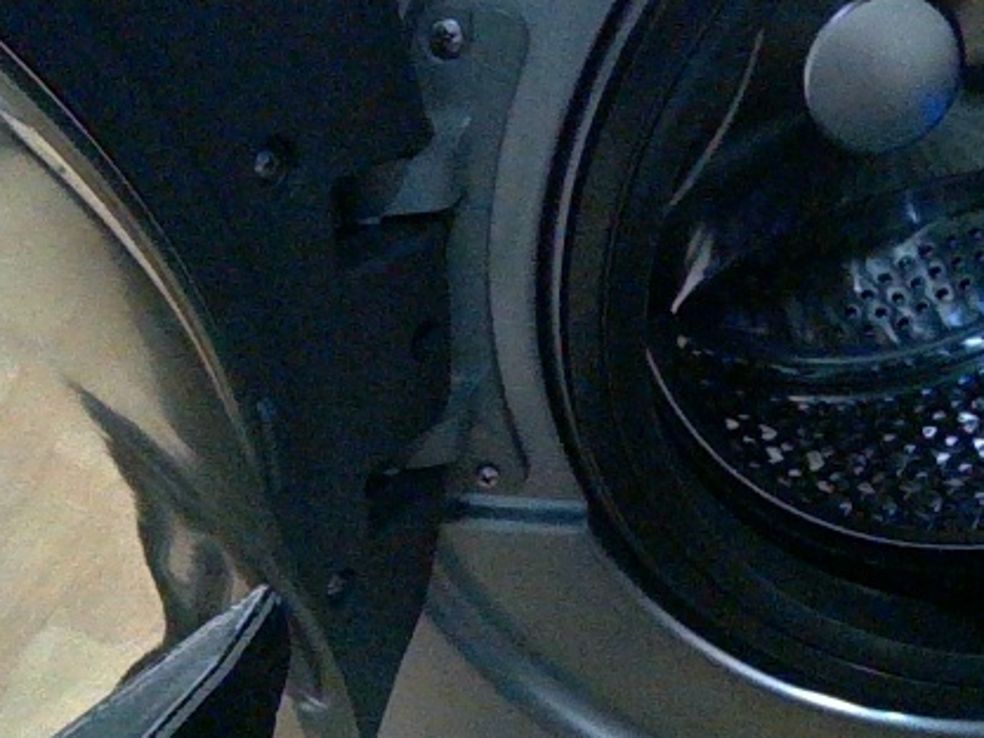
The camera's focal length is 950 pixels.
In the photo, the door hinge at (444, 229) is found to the left of the gripper.
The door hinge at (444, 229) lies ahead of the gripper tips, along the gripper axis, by 19.9cm.
